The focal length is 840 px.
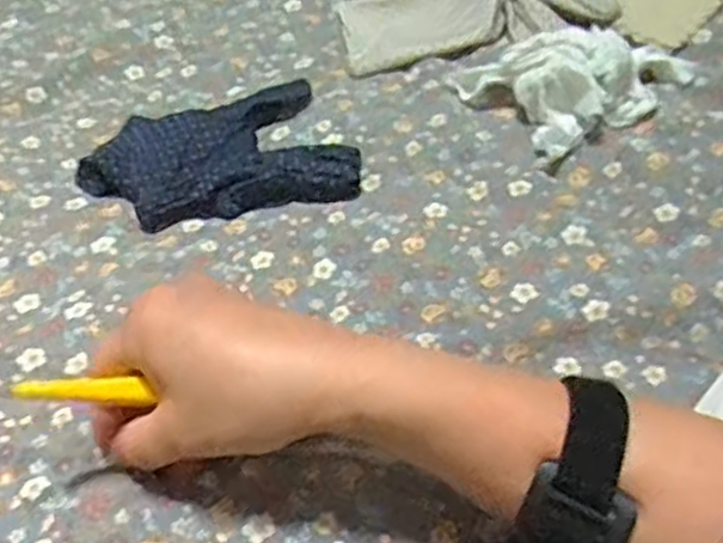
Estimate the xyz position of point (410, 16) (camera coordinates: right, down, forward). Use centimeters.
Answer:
(3.4, -17.6, 57.8)

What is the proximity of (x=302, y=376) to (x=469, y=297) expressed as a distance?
13.4 cm

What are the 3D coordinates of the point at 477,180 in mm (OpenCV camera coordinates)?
(66, -52, 481)

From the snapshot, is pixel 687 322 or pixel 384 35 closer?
pixel 687 322

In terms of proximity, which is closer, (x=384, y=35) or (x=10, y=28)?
(x=384, y=35)

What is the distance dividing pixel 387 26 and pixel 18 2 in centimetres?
30.7

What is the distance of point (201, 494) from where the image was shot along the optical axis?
14.69 inches

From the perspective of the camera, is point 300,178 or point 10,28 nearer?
point 300,178

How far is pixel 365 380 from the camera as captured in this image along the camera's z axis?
0.321m

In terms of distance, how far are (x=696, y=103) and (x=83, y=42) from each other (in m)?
0.428

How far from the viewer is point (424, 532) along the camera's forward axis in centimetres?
36.2

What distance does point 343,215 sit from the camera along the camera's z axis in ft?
1.564

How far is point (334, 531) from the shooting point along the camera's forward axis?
367 millimetres

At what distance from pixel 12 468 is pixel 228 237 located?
16.1 centimetres

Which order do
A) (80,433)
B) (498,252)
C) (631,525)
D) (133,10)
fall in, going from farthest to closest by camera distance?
1. (133,10)
2. (498,252)
3. (80,433)
4. (631,525)

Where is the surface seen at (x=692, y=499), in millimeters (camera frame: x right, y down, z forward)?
(109, 75, 280)

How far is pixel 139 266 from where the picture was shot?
1.512 feet

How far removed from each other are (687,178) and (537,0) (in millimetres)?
170

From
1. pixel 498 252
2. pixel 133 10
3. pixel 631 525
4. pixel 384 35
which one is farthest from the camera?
pixel 133 10

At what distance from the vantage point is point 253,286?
1.480 feet

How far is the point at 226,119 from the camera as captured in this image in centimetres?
53.0

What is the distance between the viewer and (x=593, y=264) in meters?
0.443

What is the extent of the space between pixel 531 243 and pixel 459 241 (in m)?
0.039
